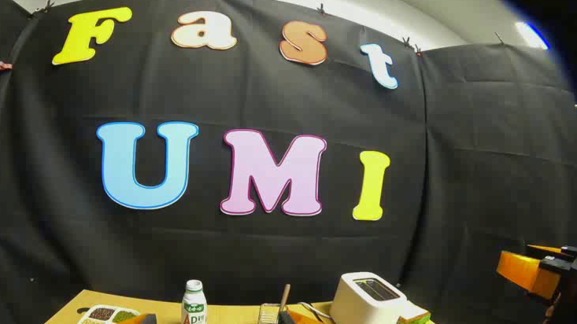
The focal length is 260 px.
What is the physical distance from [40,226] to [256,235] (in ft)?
2.52

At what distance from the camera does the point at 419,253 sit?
1000 millimetres

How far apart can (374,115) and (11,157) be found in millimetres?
1421

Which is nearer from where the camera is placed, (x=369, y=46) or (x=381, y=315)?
(x=381, y=315)

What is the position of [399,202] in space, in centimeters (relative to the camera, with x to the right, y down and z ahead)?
(49.1, 17.1, 100.9)

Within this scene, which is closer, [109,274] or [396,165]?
[109,274]

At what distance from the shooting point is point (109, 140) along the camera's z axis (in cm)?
66.8

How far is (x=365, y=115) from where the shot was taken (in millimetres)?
983

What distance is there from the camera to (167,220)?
71.5 centimetres

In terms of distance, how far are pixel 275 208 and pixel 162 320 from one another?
1.808ft

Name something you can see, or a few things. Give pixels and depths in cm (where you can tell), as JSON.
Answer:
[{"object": "small drink bottle", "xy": [194, 313], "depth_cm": 45.7}, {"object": "white toaster", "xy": [367, 305], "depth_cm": 50.2}, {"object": "compartment dish", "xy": [105, 318], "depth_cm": 41.6}, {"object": "sandwich", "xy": [414, 319]}, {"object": "wooden handle", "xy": [285, 296], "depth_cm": 58.7}]

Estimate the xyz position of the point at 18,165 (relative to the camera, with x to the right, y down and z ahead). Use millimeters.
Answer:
(-911, -41, 496)

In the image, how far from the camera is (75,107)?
626mm

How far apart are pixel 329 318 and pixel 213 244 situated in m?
0.48

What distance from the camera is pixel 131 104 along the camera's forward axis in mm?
702

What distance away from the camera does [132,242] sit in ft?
2.16

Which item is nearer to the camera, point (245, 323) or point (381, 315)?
point (381, 315)

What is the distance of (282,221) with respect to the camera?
2.751 ft
